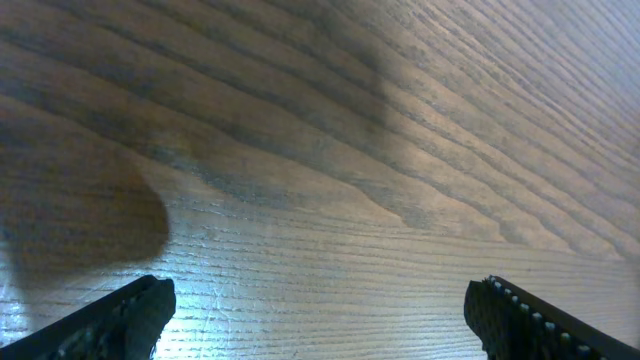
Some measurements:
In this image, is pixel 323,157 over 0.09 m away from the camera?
Yes.

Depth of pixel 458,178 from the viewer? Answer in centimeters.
17.4 cm.

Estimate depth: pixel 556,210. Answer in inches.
9.0 in.

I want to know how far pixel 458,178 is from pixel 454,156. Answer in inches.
0.5 in.

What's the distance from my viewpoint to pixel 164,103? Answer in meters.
0.103 m.

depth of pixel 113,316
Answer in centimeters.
7.3 cm.

